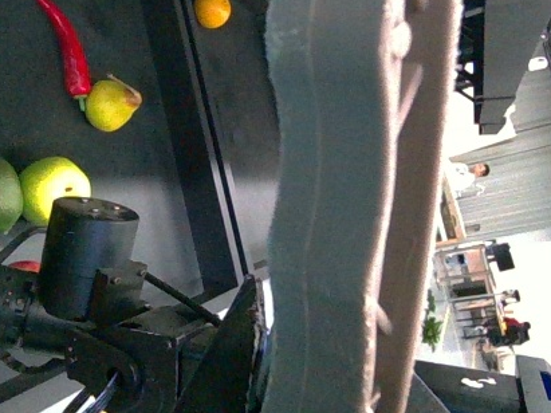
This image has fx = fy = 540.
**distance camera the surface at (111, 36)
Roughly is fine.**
33 in from the camera.

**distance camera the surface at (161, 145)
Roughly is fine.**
The depth is 35 in.

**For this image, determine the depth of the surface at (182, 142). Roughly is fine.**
About 36 in from the camera.

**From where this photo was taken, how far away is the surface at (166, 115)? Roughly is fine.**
The camera is 36 in from the surface at (166, 115).

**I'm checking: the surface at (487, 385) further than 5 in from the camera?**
yes

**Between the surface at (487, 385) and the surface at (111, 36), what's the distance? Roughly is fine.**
About 30 in, straight-line.

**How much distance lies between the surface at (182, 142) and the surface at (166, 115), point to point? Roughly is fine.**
Close to 2 in.

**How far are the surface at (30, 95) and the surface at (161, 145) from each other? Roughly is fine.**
About 11 in apart.

